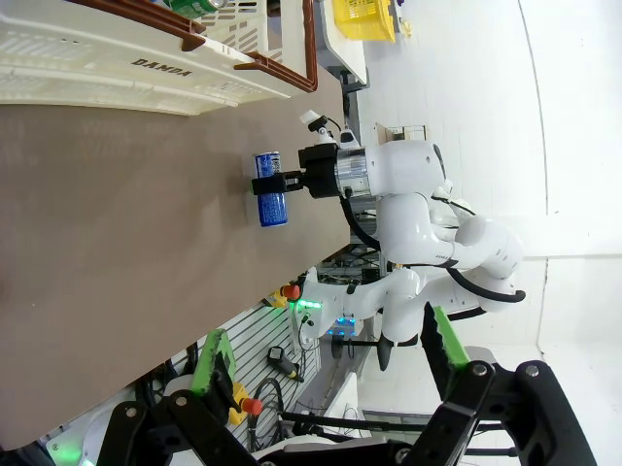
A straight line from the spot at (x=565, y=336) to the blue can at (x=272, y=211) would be 4.95 m long.
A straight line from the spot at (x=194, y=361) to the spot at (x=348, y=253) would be 2.73 m long.
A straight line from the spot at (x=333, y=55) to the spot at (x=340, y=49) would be 0.10 m long.
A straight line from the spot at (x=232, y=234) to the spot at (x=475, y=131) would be 4.17 m long.
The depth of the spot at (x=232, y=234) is 0.61 m.
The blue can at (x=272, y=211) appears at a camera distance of 0.63 m.
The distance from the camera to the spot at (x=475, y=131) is 3.91 m.
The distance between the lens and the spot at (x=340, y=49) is 1.39 m.
